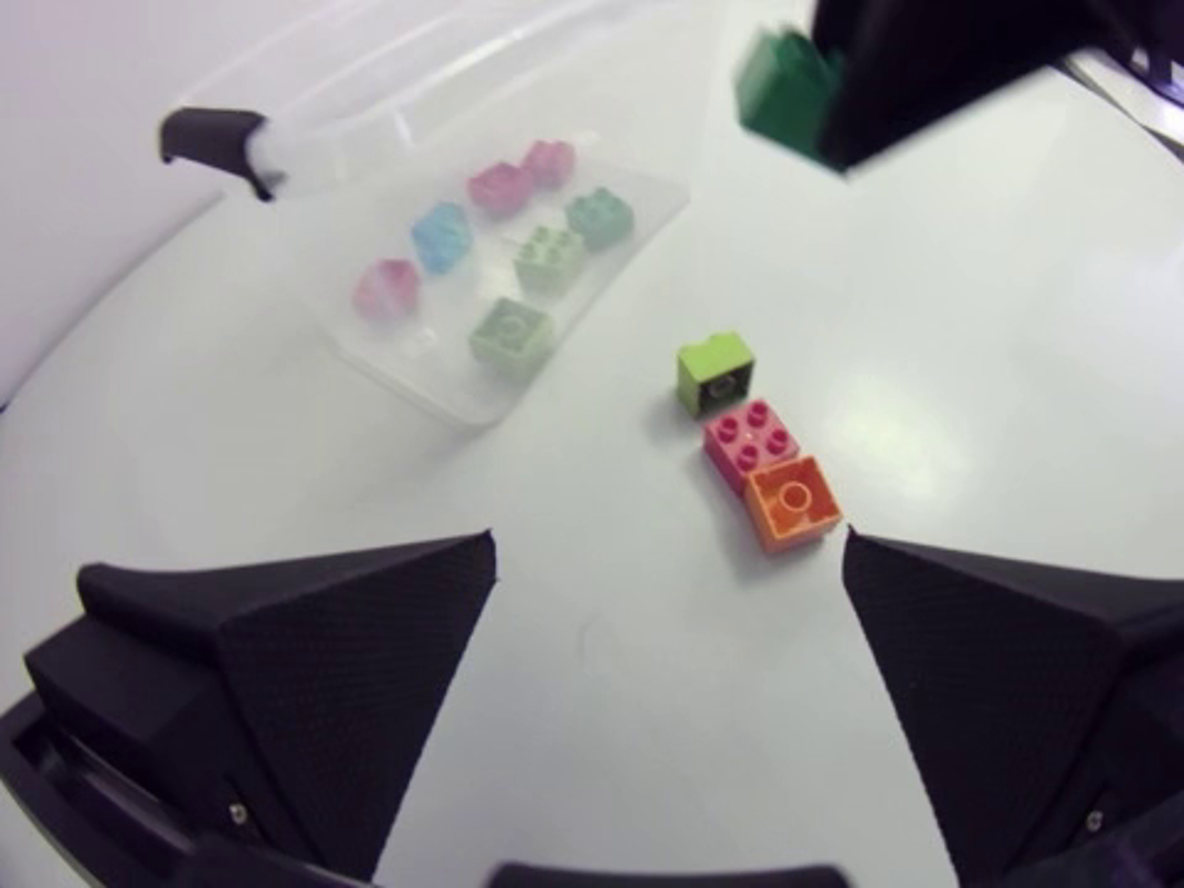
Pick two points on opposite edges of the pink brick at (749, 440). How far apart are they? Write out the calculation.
True span ≈ 3.6 cm
Opposite edges: (714, 465), (779, 420)
Span in pixels = √((779 - 714)² + (465 - 420)²) = 79 px
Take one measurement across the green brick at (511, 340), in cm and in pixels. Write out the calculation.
True span ≈ 3.3 cm
Opposite edges: (497, 369), (528, 307)
Span in pixels = √((528 - 497)² + (369 - 307)²) = 69 px
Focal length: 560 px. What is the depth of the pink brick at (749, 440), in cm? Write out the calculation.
Distance = focal length × true span / span in pixels = 560 × 3.6 / 79 = 25.5 cm
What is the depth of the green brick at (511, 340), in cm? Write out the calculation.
Distance = focal length × true span / span in pixels = 560 × 3.3 / 69 = 26.8 cm
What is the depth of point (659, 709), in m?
0.198
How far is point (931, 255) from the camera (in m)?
0.345
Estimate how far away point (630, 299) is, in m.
0.317
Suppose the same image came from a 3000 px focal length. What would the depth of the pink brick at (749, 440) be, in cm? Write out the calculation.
Distance = focal length × true span / span in pixels = 3000 × 3.6 / 79 = 136.7 cm
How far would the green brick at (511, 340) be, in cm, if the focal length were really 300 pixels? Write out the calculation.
Distance = focal length × true span / span in pixels = 300 × 3.3 / 69 = 14.3 cm
